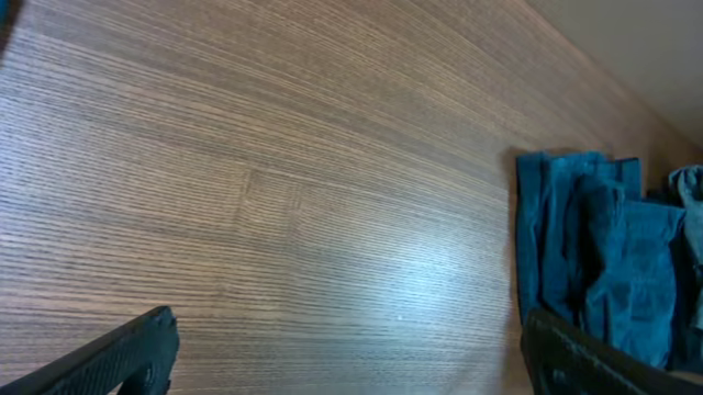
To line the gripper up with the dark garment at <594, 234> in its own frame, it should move 25.9 cm to the right and 12.8 cm down.
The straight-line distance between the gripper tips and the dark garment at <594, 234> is 38.3 cm.
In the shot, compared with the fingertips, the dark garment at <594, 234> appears higher.
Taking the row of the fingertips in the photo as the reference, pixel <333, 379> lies below it.
